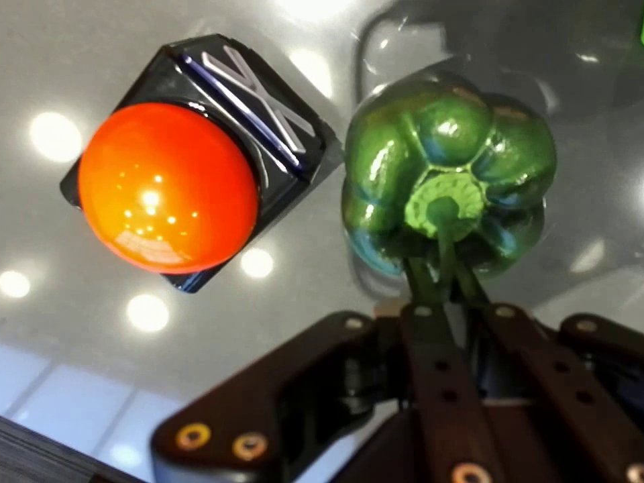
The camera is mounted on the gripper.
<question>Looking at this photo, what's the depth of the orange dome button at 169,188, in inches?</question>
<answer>9.2 in.</answer>
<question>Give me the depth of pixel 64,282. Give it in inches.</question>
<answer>16.1 in.</answer>
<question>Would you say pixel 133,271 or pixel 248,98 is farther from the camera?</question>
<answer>Pixel 133,271.</answer>
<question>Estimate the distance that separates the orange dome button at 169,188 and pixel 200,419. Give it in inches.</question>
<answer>6.4 in.</answer>
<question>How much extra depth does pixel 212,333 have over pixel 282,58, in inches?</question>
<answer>4.3 in.</answer>
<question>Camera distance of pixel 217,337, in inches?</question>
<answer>16.2 in.</answer>
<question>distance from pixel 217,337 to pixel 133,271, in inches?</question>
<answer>3.3 in.</answer>
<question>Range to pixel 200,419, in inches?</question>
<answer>3.5 in.</answer>
